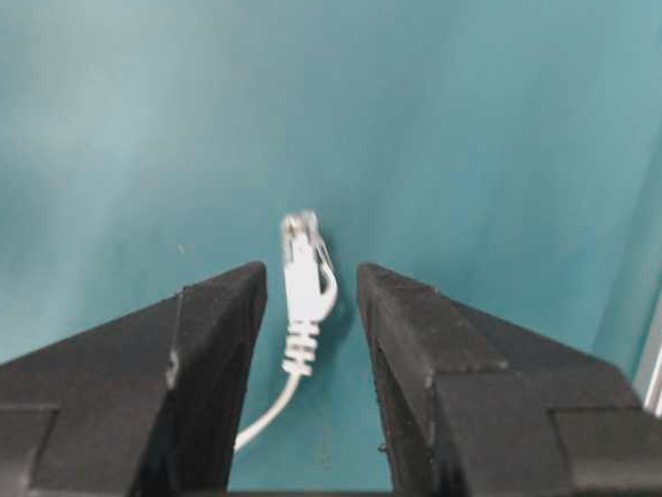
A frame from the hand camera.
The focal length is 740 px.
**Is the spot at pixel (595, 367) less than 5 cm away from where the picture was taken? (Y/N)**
N.

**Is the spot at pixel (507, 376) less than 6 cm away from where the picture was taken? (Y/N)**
N.

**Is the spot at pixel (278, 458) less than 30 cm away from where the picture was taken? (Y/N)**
Y.

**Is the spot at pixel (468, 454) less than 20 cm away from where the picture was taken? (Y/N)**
Y.

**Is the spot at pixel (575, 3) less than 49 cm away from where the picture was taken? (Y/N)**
Y.

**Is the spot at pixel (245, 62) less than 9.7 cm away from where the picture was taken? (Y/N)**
N.

